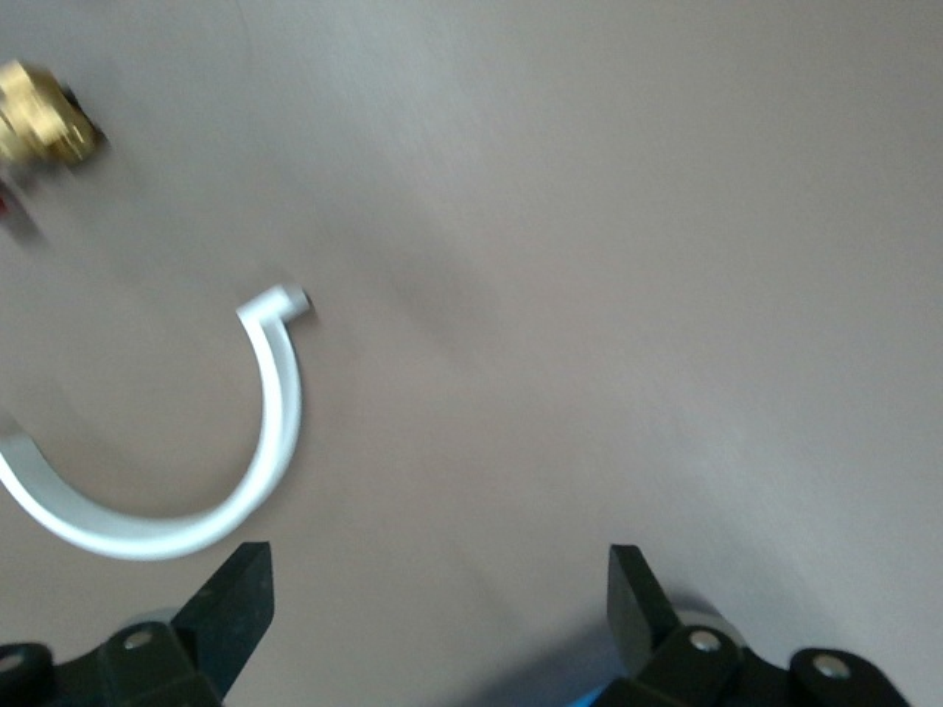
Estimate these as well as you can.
the white curved clamp L-R distance from jaws: 196 mm to the left
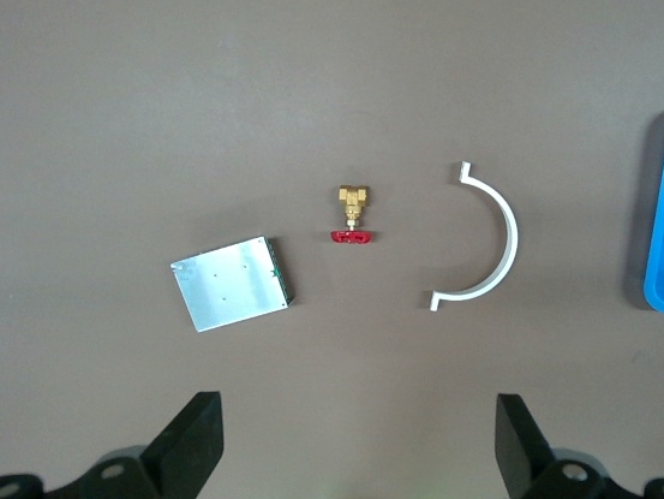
the brass valve L-R distance from jaws: 34 mm to the left
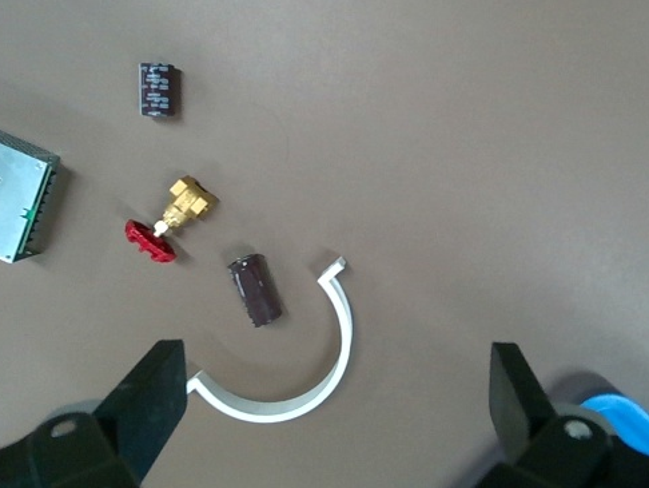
the white curved clip L-R distance from jaws: 103 mm to the left
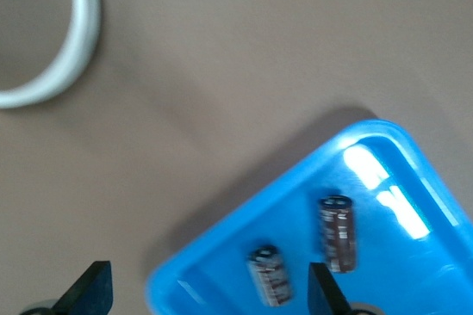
the blue tray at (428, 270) L-R distance from jaws: 197 mm to the right
